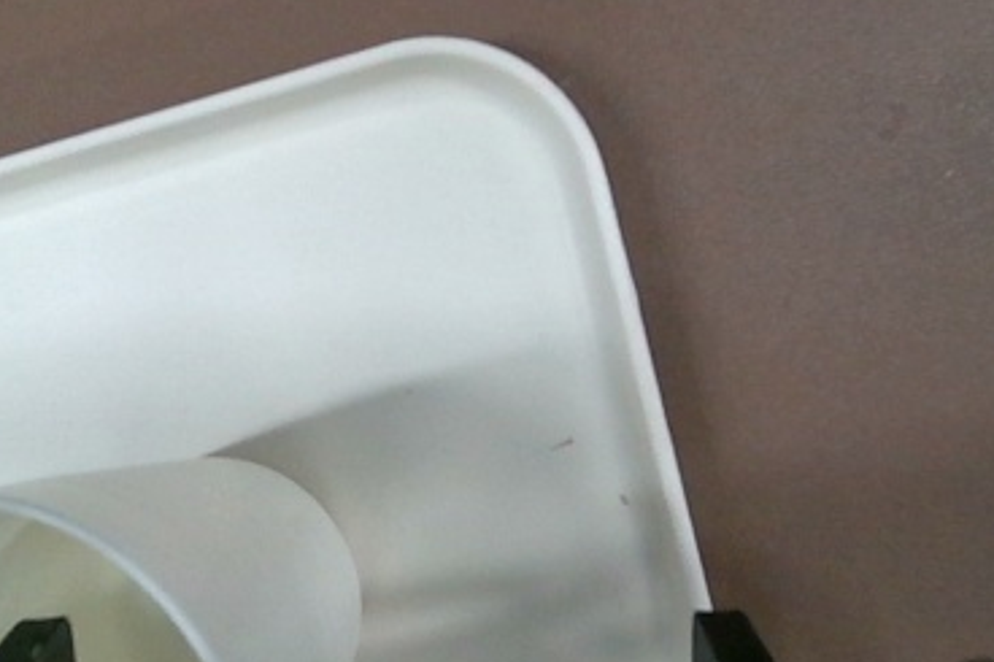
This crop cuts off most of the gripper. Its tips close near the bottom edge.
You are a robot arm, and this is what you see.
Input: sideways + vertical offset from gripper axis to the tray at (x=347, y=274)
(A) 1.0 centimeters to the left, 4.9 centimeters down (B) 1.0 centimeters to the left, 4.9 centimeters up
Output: (B)
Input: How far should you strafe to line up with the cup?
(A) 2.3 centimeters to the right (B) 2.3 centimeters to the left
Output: (B)
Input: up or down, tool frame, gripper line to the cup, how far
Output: 1.7 centimeters up
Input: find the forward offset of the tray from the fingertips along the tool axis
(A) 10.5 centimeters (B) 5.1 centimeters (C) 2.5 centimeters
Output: (B)
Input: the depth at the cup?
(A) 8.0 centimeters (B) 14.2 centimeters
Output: (B)
